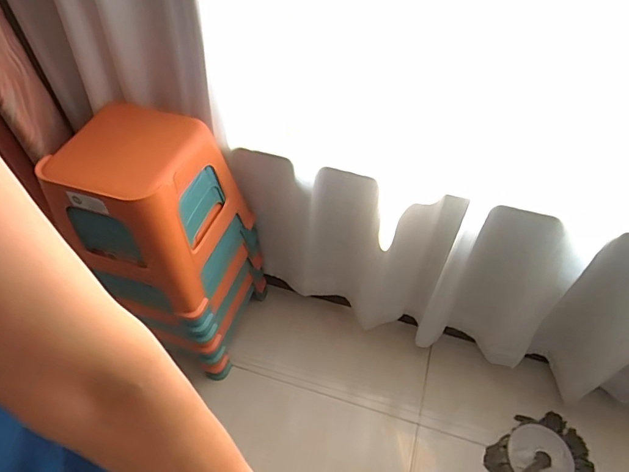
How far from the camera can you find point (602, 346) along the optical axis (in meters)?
0.958

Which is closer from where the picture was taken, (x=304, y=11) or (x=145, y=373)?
(x=145, y=373)

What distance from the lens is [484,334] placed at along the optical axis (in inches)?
43.57

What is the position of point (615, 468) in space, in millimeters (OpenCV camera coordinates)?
(703, 544, 1050)

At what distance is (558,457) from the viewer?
1.046 meters

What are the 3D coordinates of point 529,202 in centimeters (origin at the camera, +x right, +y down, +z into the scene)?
(38.1, -6.0, 79.8)

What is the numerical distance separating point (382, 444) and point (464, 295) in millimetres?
427

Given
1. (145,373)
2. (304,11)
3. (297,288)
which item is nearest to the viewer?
(145,373)

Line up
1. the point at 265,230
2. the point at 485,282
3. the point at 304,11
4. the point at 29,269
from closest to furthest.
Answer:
the point at 29,269
the point at 304,11
the point at 485,282
the point at 265,230

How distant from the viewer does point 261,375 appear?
1.201 m

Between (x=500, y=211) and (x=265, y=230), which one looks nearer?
(x=500, y=211)

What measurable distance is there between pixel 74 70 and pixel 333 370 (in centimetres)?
92.3

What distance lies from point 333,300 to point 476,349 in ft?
1.361

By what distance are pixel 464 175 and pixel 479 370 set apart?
2.092 feet

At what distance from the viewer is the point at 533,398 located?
1126 millimetres

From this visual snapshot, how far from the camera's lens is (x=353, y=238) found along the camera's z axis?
109.9 cm

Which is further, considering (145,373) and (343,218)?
(343,218)

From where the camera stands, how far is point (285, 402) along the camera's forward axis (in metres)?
1.176

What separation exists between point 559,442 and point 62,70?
1.345m

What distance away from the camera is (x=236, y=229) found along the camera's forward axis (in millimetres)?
1062

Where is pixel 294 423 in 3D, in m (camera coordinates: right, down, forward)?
(-0.052, 0.483, 1.157)

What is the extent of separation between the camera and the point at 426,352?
1217 mm

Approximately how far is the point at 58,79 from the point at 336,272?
0.764m
